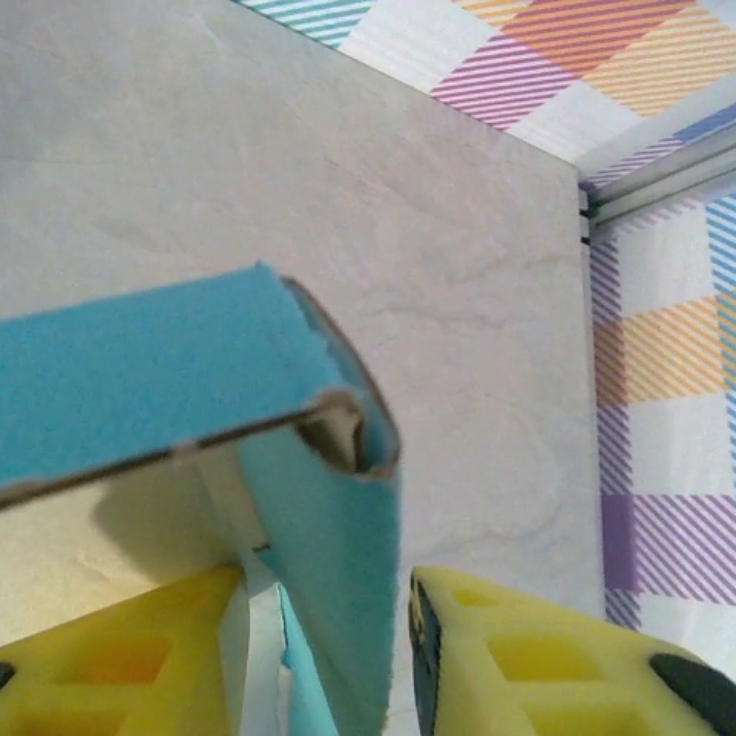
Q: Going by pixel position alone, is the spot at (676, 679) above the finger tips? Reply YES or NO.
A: NO.
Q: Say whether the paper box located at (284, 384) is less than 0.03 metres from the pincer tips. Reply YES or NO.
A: NO.
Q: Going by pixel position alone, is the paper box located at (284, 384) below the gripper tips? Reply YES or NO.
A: NO.
